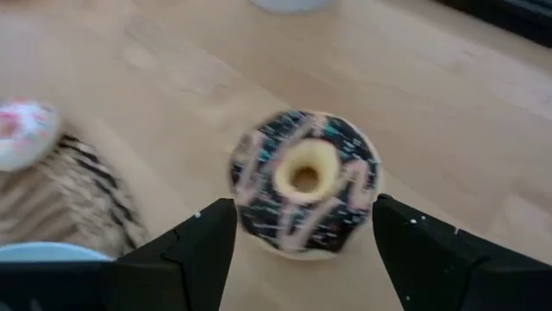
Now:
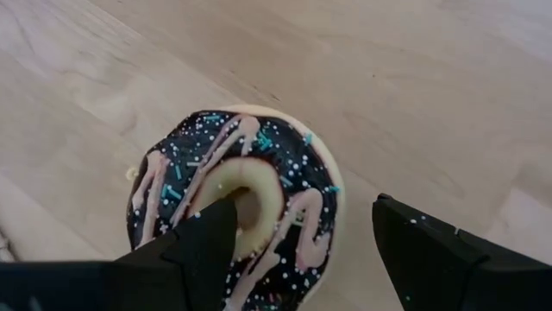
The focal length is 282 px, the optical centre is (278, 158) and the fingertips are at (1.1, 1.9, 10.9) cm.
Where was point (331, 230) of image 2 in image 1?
[374, 187]
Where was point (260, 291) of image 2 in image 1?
[323, 222]
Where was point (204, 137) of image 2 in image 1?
[290, 124]
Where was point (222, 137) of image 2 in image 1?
[301, 125]
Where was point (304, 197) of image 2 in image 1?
[356, 163]
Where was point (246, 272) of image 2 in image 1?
[314, 210]
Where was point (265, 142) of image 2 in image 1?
[329, 130]
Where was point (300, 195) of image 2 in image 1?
[353, 162]
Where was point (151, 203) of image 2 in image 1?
[252, 160]
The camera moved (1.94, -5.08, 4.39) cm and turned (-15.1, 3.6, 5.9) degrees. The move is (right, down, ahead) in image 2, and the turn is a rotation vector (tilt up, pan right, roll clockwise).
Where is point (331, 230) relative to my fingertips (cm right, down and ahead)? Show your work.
Same point in image 1: (374, 187)
Lens distortion: small
Without the rotation = (374, 187) rotated by (15.1, -3.6, -5.9) degrees = (354, 103)
Shift in y = 103 − 230 = -127 px
Pixels from centre = 103 − 158 = -55 px
Depth = (focal length × move down − pixels from centre × move ahead) / shift = (282 × (-5.08) − (-55) × 4.39) / (-127) = (-1432.56 − (-241.45)) / (-127) = -1191.11 / (-127) = 9.4 cm
Right of the camera = (x − centre x) × depth / focal length = (331 − 278) × 9.4 / 282 = 1.8 cm
Down from the camera = (y − centre y) × depth / focal length = (230 − 158) × 9.4 / 282 = 2.4 cm
Offset = (right, down, depth) − fingertips = (1.8, 2.4, 9.4) − (1.1, 1.9, 10.9) = (0.7, 0.5, -1.5) cm
Would closing now pinch that exact spot? yes
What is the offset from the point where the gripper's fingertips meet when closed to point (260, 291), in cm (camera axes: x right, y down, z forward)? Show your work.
Same point in image 1: (323, 222)
Lens distortion: small
Without the rotation = (323, 222) rotated by (15.1, -3.6, -5.9) degrees = (306, 143)
Shift in y = 143 − 291 = -148 px
Pixels from centre = 143 − 158 = -15 px
Depth = (focal length × move down − pixels from centre × move ahead) / shift = (282 × (-5.08) − (-15) × 4.39) / (-148) = (-1432.56 − (-65.85)) / (-148) = -1366.71 / (-148) = 9.2 cm
Right of the camera = (x − centre x) × depth / focal length = (260 − 278) × 9.2 / 282 = -0.6 cm
Down from the camera = (y − centre y) × depth / focal length = (291 − 158) × 9.2 / 282 = 4.3 cm
Offset = (right, down, depth) − fingertips = (-0.6, 4.3, 9.2) − (1.1, 1.9, 10.9) = (-1.7, 2.4, -1.7) cm
Would closing now pinch that exact spot? maybe
